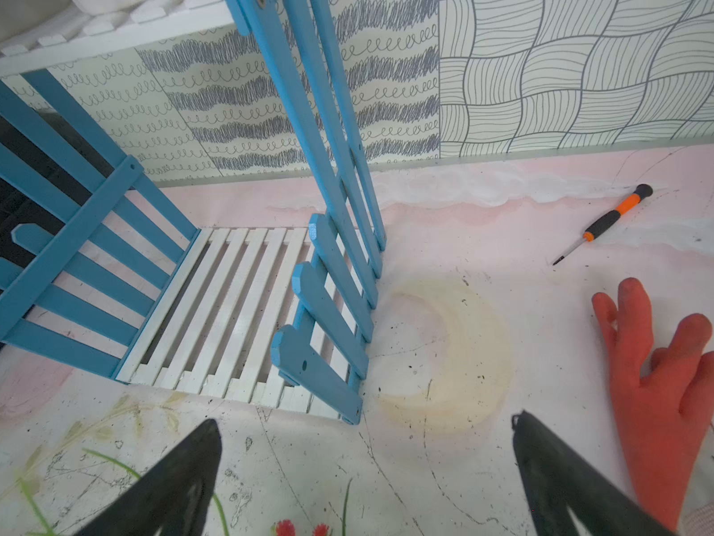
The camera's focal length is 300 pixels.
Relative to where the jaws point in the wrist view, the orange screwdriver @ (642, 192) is 4 mm up.
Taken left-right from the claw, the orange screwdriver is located 307 mm right.
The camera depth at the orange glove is 216 mm.
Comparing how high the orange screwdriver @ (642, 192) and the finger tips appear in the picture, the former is higher.
